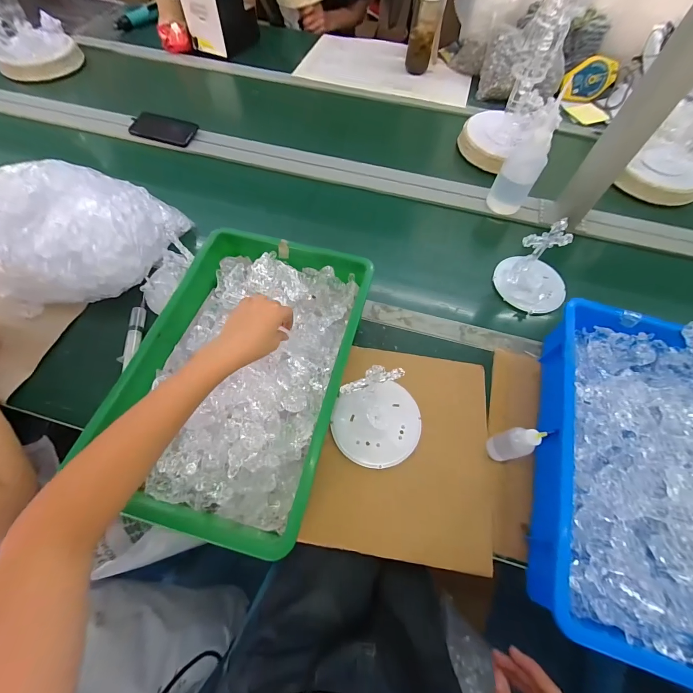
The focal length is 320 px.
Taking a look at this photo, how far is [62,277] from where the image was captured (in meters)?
0.479

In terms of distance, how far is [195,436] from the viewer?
410mm

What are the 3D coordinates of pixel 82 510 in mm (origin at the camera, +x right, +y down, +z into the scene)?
(-208, 130, 255)

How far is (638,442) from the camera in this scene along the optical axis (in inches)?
15.76

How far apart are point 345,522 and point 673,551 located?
0.367 m

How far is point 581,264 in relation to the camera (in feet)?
3.383

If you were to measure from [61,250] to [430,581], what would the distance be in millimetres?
777

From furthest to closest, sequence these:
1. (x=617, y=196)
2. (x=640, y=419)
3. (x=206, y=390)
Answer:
(x=617, y=196) > (x=640, y=419) > (x=206, y=390)

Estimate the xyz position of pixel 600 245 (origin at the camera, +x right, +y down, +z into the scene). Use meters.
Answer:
(0.757, -0.301, 0.965)

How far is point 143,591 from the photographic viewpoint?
716mm

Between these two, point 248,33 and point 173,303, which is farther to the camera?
point 248,33

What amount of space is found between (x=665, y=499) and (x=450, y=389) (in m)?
0.260

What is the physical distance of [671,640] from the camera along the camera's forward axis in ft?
1.041

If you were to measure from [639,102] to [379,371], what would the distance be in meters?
0.594

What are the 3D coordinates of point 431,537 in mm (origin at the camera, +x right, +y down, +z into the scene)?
(113, 254, 431)

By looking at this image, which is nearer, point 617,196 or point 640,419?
point 640,419

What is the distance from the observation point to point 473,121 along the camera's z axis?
80.9 cm

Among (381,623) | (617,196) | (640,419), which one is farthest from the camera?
(617,196)

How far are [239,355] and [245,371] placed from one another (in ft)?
0.199

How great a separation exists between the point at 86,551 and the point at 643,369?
2.346 ft

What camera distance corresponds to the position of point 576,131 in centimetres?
90.6

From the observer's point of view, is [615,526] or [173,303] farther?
[173,303]

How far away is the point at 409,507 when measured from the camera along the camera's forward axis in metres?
0.451
